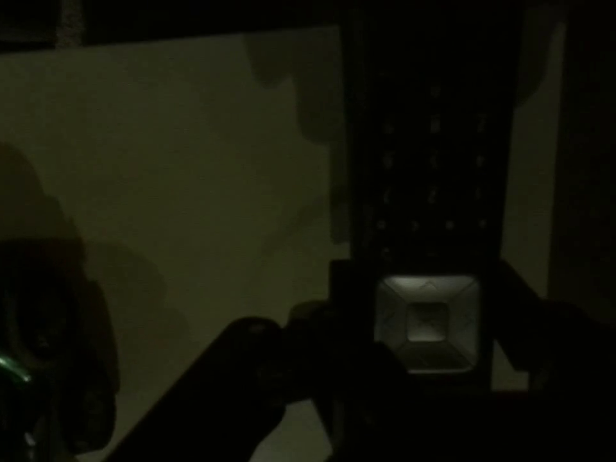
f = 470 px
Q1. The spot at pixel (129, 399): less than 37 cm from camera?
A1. yep

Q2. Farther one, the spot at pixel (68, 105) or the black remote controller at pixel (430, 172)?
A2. the spot at pixel (68, 105)

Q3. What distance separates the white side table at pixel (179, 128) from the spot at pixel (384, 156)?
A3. 7.1 cm

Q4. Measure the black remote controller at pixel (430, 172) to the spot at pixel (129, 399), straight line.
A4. 14.5 cm

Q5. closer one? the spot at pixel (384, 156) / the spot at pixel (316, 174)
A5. the spot at pixel (384, 156)

